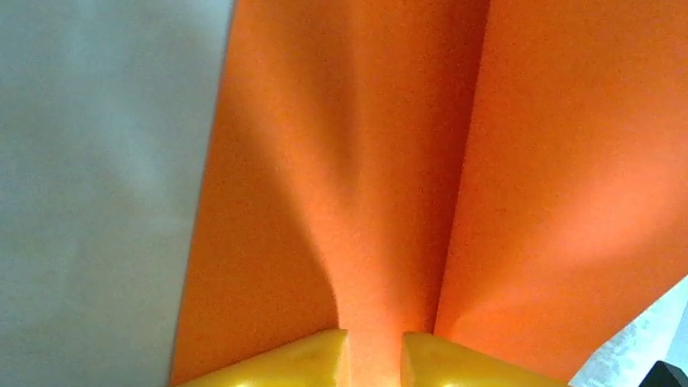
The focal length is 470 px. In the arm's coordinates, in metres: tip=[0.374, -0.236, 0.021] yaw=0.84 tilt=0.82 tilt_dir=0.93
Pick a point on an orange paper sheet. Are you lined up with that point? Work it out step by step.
Orange paper sheet: pixel (580, 31)
Where the gripper would land if it went straight down: (361, 344)
Error right in the picture ≈ 0.043 m
Error up in the picture ≈ 0.061 m
Picture right, in the arm's axes = (cos(yaw), sin(yaw)) = (cos(0.84), sin(0.84)) = (0.667, 0.745)
Picture up, in the arm's axes = (-sin(yaw), cos(yaw)) = (-0.745, 0.667)
Move = error right × picture right + error up × picture up = 0.043 × (0.667, 0.745) + 0.061 × (-0.745, 0.667) = (-0.017, 0.073) m
New position = tip + move = (0.374, -0.236) + (-0.017, 0.073) = (0.357, -0.163) m
Length of the move = √((-0.017)² + 0.073²) = 0.075 m
Lined up (within 0.02 m)? 0.075 ≥ 0.02, so no
